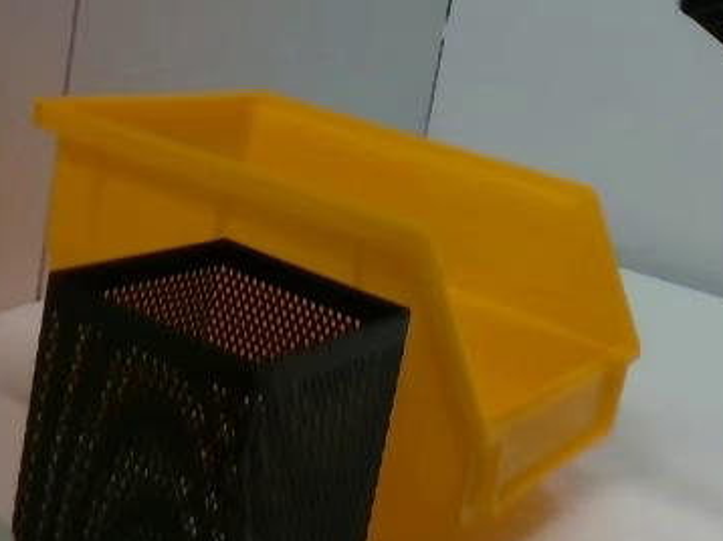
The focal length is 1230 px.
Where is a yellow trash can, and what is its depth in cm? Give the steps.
Pixel: (491, 247)
Edges: (171, 95), (574, 452)
Apparent size = sqrt((574 - 171)^2 + (452 - 95)^2) = 538 px
Real size: about 23.3 cm
Depth = focal length * real size / apparent size = 1230 * 23.3 / 538 = 53.3 cm
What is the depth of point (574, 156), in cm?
93.6
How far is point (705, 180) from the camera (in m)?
0.90
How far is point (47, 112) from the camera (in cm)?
48.1
